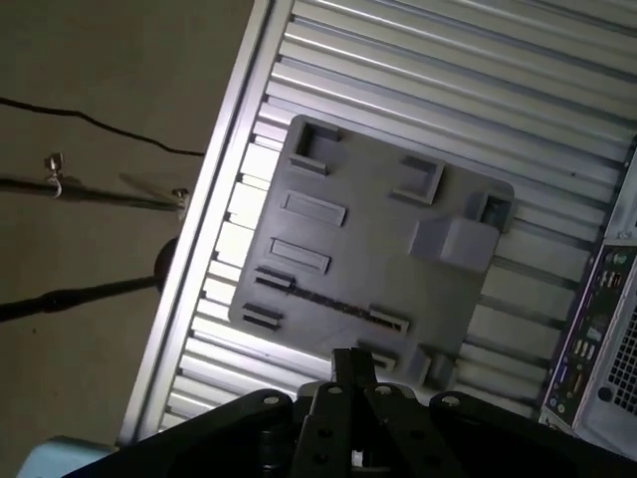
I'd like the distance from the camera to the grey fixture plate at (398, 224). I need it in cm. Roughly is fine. 36
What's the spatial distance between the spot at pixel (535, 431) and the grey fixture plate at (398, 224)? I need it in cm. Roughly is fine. 28
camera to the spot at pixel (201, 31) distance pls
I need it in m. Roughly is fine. 1.16
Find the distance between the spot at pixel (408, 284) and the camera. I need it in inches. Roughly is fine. 14
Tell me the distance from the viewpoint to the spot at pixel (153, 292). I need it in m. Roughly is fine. 1.16
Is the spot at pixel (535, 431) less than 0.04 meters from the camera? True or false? false
